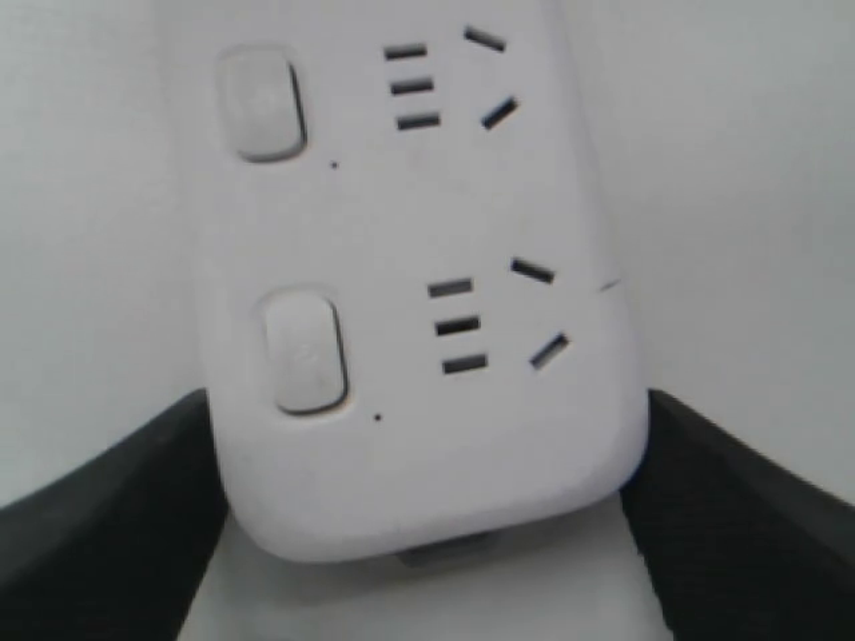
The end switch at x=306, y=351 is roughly 11mm across.
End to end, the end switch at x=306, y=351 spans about 19mm.
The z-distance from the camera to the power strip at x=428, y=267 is 107mm.
